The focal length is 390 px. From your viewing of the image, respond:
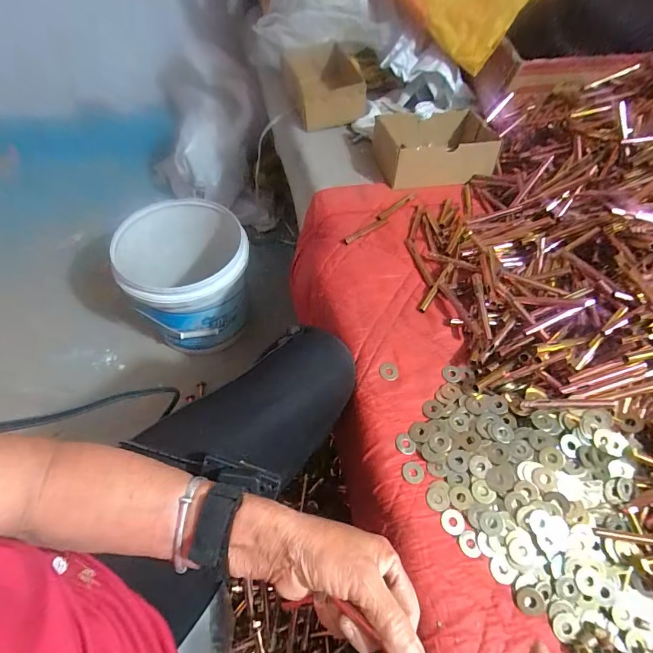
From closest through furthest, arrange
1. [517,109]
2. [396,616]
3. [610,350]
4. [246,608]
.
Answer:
1. [396,616]
2. [610,350]
3. [246,608]
4. [517,109]

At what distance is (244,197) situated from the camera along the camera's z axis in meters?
1.15

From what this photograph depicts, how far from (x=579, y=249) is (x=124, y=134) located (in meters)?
1.36

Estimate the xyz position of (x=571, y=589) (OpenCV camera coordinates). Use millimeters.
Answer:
(211, 226, 338)

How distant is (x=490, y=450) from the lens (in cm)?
39.5

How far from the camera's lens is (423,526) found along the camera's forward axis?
1.203 ft

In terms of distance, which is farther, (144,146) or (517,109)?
(144,146)

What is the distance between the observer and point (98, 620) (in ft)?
0.90

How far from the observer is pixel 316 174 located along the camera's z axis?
28.75 inches

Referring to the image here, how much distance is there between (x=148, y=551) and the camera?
0.977ft

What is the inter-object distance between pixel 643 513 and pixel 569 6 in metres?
0.83

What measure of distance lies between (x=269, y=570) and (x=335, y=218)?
47.3cm

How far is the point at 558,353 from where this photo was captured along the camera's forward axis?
431mm

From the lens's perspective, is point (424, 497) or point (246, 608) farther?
point (246, 608)

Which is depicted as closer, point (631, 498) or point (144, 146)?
point (631, 498)

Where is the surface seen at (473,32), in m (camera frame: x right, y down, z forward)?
(0.256, -0.511, 0.684)

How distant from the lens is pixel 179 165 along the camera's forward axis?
1.06 m

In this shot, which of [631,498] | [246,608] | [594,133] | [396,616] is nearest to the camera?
[396,616]

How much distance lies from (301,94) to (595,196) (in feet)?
1.73

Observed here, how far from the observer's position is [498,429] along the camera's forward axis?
0.40 m

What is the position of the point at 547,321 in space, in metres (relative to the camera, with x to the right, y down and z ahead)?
(0.258, -0.006, 0.459)

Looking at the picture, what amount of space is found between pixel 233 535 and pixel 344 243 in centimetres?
40.3

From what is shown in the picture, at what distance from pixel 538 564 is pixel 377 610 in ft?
0.60
